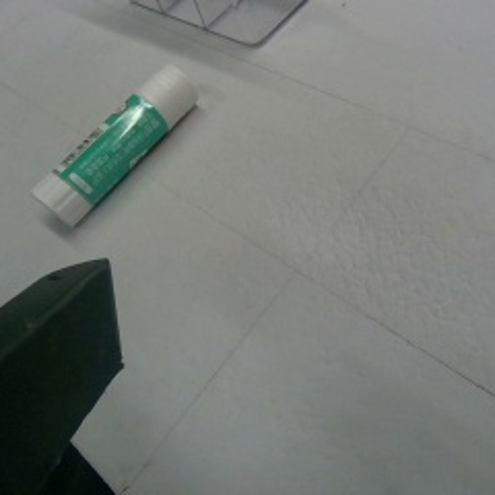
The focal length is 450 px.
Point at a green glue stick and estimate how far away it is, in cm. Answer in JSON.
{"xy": [73, 188], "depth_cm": 21.1}
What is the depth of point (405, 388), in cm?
16.4
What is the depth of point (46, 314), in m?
0.07
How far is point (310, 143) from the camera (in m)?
0.23
